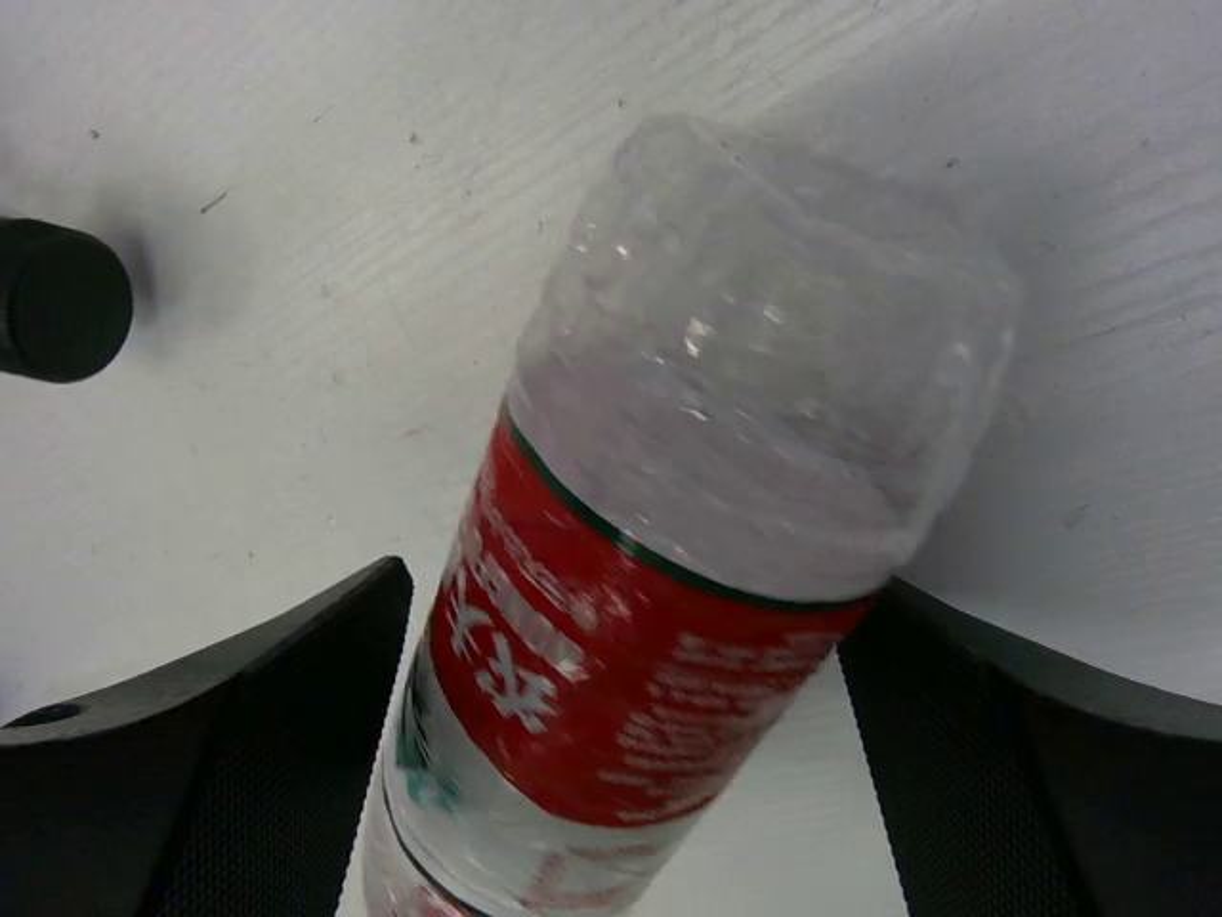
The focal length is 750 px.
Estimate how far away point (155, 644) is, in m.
0.239
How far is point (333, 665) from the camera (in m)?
0.111
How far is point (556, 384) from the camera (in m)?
0.097
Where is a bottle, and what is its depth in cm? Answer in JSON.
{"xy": [642, 629], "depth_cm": 9.5}
